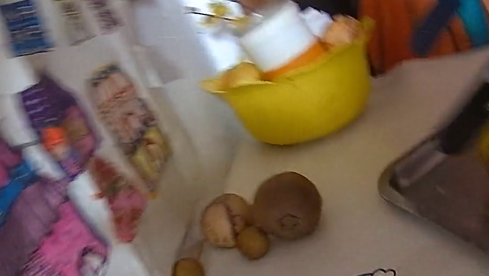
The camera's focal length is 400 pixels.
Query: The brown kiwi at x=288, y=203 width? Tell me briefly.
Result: About 2.1 in, judging by the image.
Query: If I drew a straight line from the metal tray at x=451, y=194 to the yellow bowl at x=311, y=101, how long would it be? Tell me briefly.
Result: I'd say 7.2 in.
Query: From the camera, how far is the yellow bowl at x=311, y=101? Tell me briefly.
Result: Somewhere near 15.4 in.
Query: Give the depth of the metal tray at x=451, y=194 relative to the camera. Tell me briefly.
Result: About 10.0 in from the camera.
